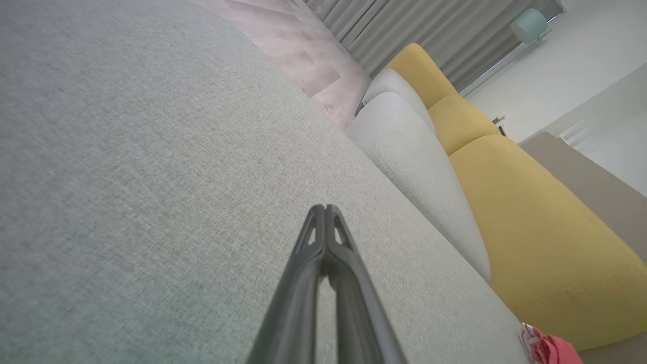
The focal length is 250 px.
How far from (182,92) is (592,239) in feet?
3.337

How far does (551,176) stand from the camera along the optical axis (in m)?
0.981

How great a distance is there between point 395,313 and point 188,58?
293mm

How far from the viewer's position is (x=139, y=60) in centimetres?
17.9

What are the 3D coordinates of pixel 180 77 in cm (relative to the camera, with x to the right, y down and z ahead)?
(-11.7, -9.5, 19.8)

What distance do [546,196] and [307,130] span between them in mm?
1014

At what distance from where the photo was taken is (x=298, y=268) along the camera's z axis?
2.73 inches

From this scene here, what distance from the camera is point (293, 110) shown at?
30.2 centimetres

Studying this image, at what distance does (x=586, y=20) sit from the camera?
205.5 centimetres

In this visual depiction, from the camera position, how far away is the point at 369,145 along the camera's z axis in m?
0.664

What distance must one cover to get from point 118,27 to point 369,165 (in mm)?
326

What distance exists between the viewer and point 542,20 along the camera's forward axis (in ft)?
7.396

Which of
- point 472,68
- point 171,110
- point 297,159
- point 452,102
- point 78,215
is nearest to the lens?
point 78,215

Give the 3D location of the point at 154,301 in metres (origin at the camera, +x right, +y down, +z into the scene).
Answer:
(-0.076, 0.049, 0.109)

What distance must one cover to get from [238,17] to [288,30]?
0.627 meters

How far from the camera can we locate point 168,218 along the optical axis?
130 millimetres

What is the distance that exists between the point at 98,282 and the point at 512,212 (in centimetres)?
114.9

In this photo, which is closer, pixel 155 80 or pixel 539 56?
pixel 155 80

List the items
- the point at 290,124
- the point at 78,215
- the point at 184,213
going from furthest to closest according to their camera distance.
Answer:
the point at 290,124 > the point at 184,213 > the point at 78,215

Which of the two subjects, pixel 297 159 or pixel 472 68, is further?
pixel 472 68

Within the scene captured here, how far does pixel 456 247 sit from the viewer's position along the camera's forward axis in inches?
26.02

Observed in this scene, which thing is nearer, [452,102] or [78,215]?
[78,215]

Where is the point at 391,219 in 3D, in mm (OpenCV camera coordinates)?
(87, 33, 313)
